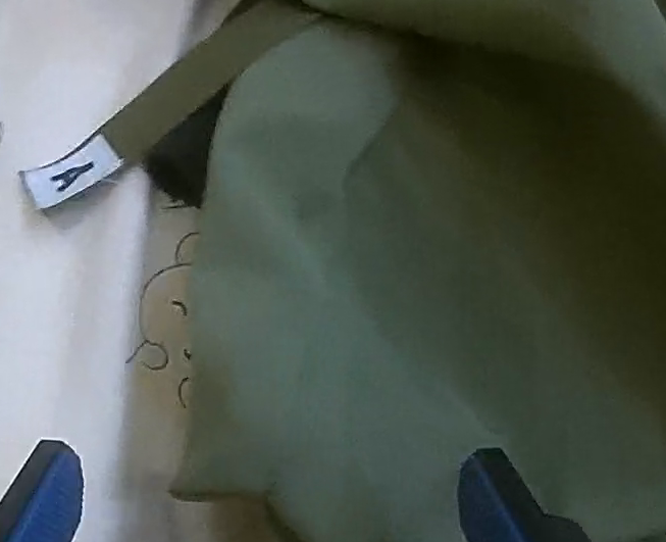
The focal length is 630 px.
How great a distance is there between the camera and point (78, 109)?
188 mm

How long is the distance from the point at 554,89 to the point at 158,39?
132mm

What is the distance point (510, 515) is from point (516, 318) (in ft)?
0.289

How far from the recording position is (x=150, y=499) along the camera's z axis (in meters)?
0.156

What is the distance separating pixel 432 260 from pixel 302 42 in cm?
7.6

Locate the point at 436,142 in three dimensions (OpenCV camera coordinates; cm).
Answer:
(3.1, -3.8, 18.3)

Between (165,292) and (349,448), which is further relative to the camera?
(165,292)

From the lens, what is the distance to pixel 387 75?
0.184 m

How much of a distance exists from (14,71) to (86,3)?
1.50 inches

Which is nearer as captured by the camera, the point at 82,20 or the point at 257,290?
the point at 257,290

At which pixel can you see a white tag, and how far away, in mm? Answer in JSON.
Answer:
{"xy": [73, 179], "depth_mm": 177}

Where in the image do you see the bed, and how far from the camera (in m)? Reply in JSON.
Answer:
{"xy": [61, 352], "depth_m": 0.164}

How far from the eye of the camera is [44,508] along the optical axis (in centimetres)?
9.0

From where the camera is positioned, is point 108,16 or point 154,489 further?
point 108,16

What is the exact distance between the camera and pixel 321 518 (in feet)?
0.439

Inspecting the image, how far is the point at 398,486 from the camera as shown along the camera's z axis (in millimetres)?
143

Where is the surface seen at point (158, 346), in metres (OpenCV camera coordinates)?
(-0.048, 0.021, 0.169)

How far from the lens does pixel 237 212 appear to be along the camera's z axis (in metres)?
0.156

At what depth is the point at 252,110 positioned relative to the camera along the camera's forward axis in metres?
0.168
